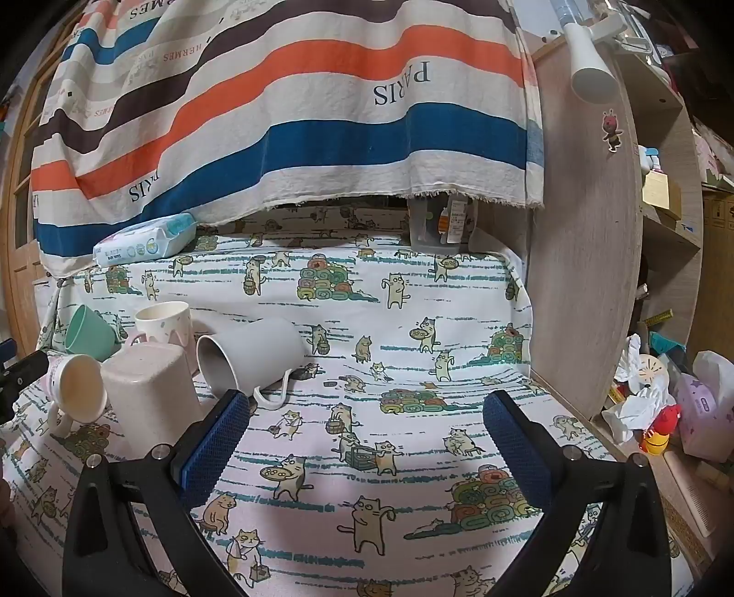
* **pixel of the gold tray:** no gold tray visible
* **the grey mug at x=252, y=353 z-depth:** 28.0 cm
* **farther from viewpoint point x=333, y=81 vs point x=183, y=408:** point x=333, y=81
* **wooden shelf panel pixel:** x=583, y=275
